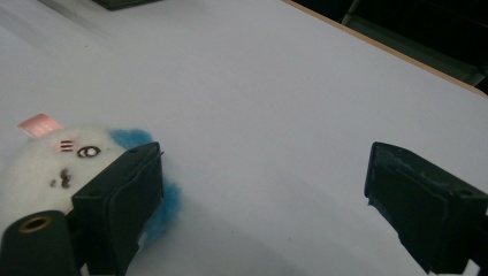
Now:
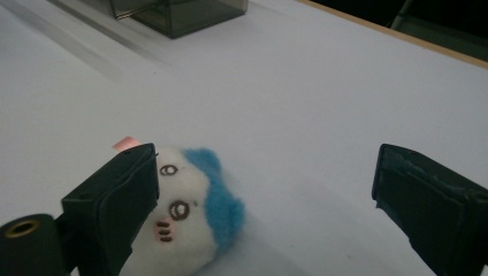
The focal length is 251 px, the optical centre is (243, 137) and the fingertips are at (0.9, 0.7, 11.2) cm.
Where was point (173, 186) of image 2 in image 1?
[93, 169]
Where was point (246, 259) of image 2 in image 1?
[181, 248]
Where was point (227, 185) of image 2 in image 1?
[162, 169]
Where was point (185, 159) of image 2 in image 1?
[112, 140]
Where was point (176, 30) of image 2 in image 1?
[115, 1]
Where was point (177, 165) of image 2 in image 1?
[101, 146]
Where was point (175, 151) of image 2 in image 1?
[100, 131]
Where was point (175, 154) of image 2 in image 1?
[99, 134]
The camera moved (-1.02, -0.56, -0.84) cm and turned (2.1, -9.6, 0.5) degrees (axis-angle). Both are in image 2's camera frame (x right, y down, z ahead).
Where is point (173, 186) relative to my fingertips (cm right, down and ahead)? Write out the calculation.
In image 1: (93, 169)
Lens distortion: small
Corrected for the turn = (93, 169) rotated by (-2.1, 9.6, -0.5) degrees = (145, 177)
Shift in x = 145 − 173 = -28 px
Pixels from centre = 145 − 243 = -98 px
Depth = (focal length × move right − pixels from centre × move ahead) ÷ shift = (251 × (-1.02) − (-98) × (-0.84)) ÷ (-28) = (-256.02 − 82.32) ÷ (-28) = -338.34 ÷ (-28) = 12.1 cm
Right of the camera = (x − centre x) × depth ÷ focal length = (173 − 243) × 12.1 ÷ 251 = -3.4 cm
Down from the camera = (y − centre y) × depth ÷ focal length = (186 − 137) × 12.1 ÷ 251 = 2.4 cm
Offset = (right, down, depth) − fingertips = (-3.4, 2.4, 12.1) − (0.9, 0.7, 11.2) = (-4.3, 1.7, 0.9) cm
Between the fingers? no
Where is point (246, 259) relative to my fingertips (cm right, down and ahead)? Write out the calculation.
In image 1: (181, 248)
Lens distortion: small
Corrected for the turn = (181, 248) rotated by (-2.1, 9.6, -0.5) degrees = (225, 256)
Shift in x = 225 − 246 = -21 px
Pixels from centre = 225 − 243 = -18 px
Depth = (focal length × move right − pixels from centre × move ahead) ÷ shift = (251 × (-1.02) − (-18) × (-0.84)) ÷ (-21) = (-256.02 − 15.12) ÷ (-21) = -271.14 ÷ (-21) = 12.9 cm
Right of the camera = (x − centre x) × depth ÷ focal length = (246 − 243) × 12.9 ÷ 251 = 0.2 cm
Down from the camera = (y − centre y) × depth ÷ focal length = (259 − 137) × 12.9 ÷ 251 = 6.3 cm
Offset = (right, down, depth) − fingertips = (0.2, 6.3, 12.9) − (0.9, 0.7, 11.2) = (-0.7, 5.6, 1.7) cm
Between the fingers? no
